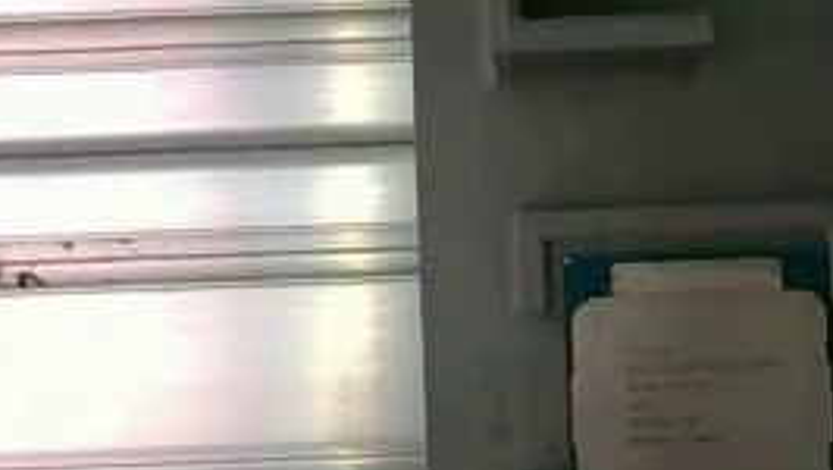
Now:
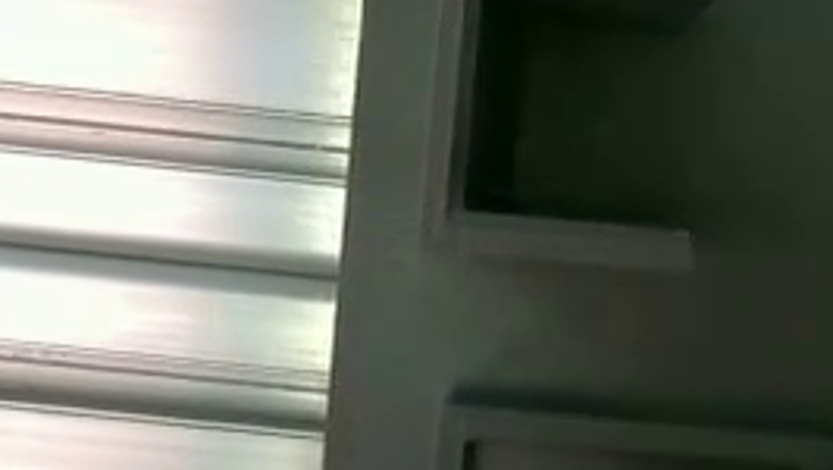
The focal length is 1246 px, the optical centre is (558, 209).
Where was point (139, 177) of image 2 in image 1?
[193, 81]
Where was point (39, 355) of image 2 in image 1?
[128, 246]
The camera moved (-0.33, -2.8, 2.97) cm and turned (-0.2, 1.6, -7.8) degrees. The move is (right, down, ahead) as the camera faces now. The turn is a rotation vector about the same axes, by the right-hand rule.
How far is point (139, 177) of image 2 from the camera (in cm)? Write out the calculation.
In image 1: (193, 81)
Lens distortion: small
Corrected for the turn = (193, 81) rotated by (0.2, -1.6, 7.8) degrees = (176, 24)
Shift in y = 24 - 177 = -153 px
Pixels from centre = 24 - 209 = -185 px
Depth = (focal length × move down - pixels from centre × move ahead) / shift = (1246 × (-2.8) - (-185) × 2.97) / (-153) = (-3488.8 - (-549.45)) / (-153) = -2939.35 / (-153) = 19.2 cm
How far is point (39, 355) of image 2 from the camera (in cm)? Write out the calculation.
In image 1: (128, 246)
Lens distortion: small
Corrected for the turn = (128, 246) rotated by (0.2, -1.6, 7.8) degrees = (88, 180)
Shift in y = 180 - 355 = -175 px
Pixels from centre = 180 - 209 = -29 px
Depth = (focal length × move down - pixels from centre × move ahead) / shift = (1246 × (-2.8) - (-29) × 2.97) / (-175) = (-3488.8 - (-86.13)) / (-175) = -3402.67 / (-175) = 19.4 cm
